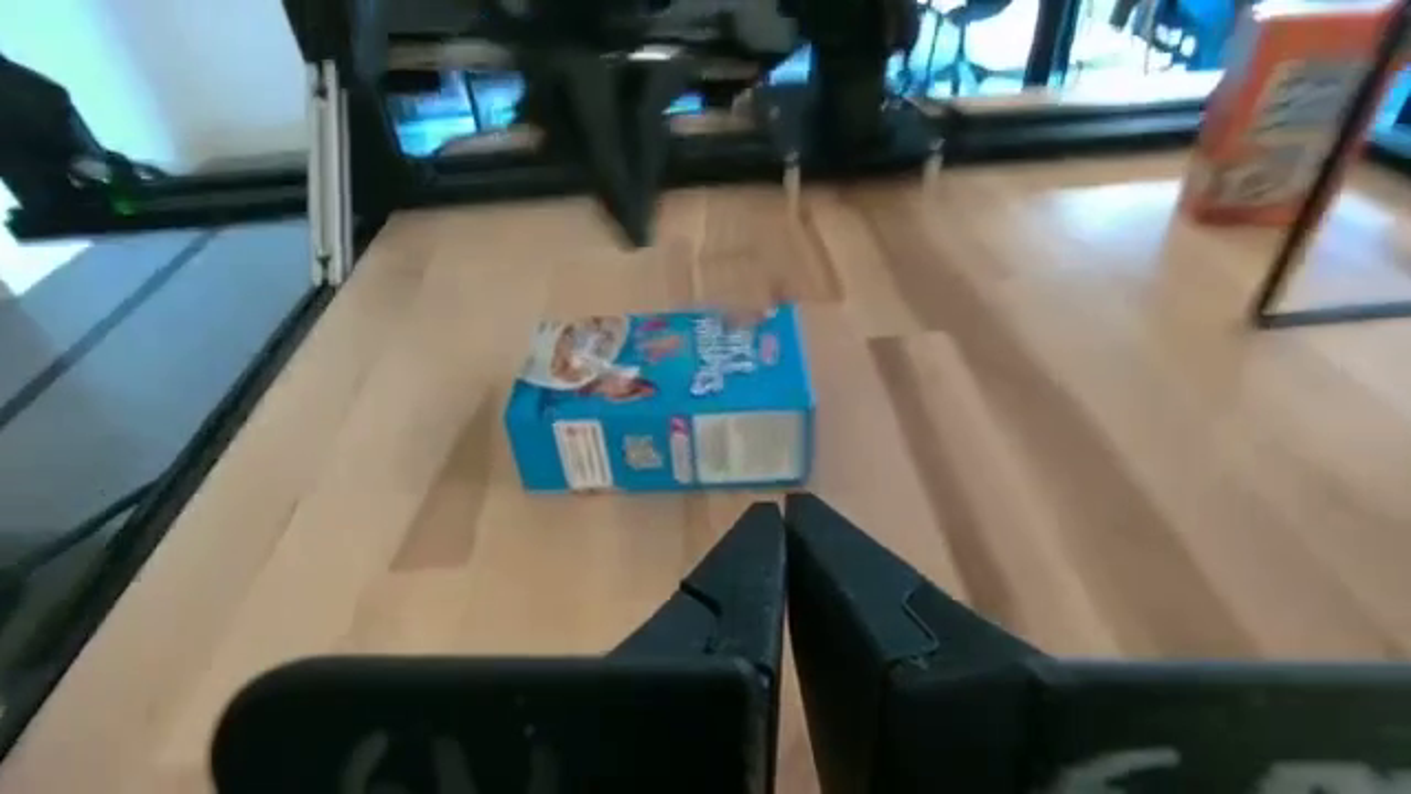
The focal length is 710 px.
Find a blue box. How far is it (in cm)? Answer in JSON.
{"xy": [658, 398], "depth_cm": 27.8}
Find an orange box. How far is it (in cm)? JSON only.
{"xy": [1306, 43], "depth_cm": 38.9}
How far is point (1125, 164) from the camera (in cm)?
54.6
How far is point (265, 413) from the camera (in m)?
0.358
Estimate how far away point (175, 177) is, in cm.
56.5
